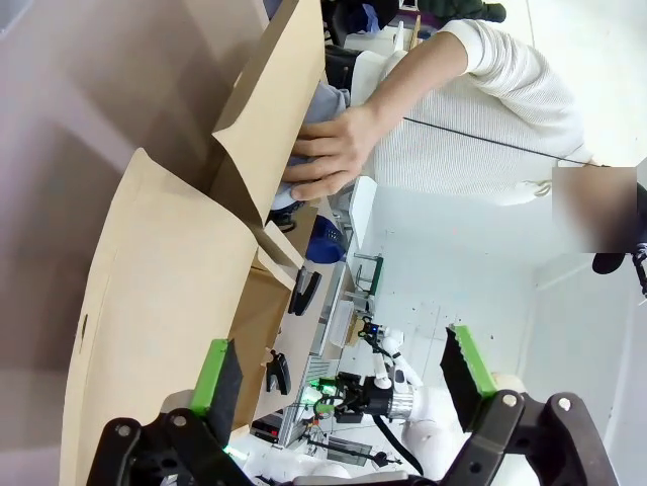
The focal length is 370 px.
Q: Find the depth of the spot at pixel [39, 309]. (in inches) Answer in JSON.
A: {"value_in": 8.4}
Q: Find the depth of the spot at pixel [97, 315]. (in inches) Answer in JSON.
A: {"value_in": 7.3}
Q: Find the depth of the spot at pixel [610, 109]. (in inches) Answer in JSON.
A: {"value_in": 81.3}
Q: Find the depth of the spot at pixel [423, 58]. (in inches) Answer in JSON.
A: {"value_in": 18.7}
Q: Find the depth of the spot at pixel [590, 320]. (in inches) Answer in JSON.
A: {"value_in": 96.0}
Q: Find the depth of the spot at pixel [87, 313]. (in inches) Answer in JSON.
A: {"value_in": 7.1}
